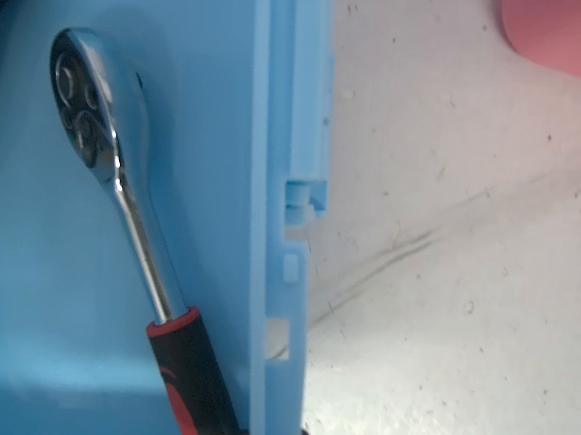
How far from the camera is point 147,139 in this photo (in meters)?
0.117

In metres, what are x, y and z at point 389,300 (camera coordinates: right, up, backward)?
(0.036, -0.029, -0.133)

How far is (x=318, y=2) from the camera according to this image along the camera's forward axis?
0.222ft

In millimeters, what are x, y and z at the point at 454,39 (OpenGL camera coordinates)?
(56, 57, -132)

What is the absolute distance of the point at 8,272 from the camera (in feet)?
0.408

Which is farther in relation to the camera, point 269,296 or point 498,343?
point 498,343

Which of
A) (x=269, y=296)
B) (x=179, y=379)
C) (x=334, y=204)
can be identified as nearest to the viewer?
(x=269, y=296)

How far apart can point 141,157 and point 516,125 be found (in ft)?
0.420

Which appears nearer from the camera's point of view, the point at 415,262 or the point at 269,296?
the point at 269,296

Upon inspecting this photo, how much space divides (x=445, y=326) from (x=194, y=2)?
0.447ft

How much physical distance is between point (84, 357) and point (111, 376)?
11 millimetres

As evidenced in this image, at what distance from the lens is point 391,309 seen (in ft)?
0.438

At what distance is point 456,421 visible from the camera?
13.6 centimetres

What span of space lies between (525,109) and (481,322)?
73 mm

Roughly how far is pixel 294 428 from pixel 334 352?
69 mm

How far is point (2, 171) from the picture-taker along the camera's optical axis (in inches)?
4.84

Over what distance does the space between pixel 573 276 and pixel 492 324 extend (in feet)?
0.110

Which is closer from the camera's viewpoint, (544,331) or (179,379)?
(179,379)

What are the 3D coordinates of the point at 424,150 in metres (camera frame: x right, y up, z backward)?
(0.047, 0.022, -0.132)

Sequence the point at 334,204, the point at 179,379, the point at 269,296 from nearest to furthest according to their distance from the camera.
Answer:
the point at 269,296, the point at 179,379, the point at 334,204

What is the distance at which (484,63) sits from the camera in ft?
0.434

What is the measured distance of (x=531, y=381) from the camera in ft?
0.451

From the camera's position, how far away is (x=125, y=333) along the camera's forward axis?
12.6 cm
